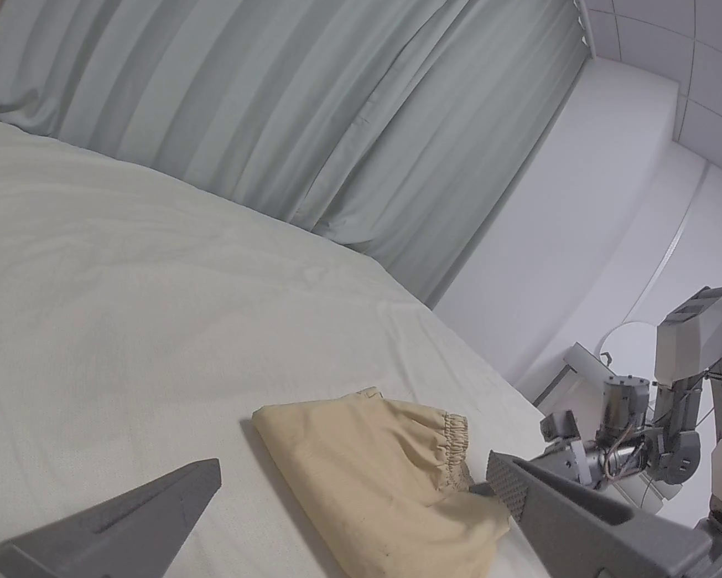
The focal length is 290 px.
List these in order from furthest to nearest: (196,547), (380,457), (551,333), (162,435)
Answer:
1. (551,333)
2. (380,457)
3. (162,435)
4. (196,547)

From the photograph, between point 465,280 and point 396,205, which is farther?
point 465,280

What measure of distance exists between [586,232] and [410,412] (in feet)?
6.954

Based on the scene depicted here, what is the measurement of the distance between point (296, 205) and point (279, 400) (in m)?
1.093

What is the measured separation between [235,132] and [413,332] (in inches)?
37.33

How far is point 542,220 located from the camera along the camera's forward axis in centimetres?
187.0

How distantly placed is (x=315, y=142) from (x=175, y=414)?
121.4cm

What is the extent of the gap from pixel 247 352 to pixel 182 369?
92 millimetres

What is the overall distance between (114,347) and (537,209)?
2347 mm

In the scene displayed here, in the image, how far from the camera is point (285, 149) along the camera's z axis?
3.626ft

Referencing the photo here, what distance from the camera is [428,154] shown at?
145.1 centimetres

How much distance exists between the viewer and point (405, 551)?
0.550ft

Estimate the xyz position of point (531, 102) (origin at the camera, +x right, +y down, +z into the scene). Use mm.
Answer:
(1146, -1275, 1608)

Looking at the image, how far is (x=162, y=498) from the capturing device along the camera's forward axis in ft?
0.169

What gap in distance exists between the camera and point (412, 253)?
5.950ft

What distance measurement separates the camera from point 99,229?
35.5cm

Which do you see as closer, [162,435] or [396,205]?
[162,435]

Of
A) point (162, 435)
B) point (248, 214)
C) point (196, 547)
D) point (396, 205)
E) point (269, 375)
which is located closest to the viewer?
point (196, 547)

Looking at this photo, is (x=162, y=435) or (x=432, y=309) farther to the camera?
(x=432, y=309)

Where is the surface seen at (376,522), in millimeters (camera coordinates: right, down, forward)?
(15, 187, 187)

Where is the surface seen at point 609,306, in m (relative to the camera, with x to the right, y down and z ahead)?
(2.018, 0.096, 1.904)

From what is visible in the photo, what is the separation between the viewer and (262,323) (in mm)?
418

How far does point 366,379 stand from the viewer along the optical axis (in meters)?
0.445
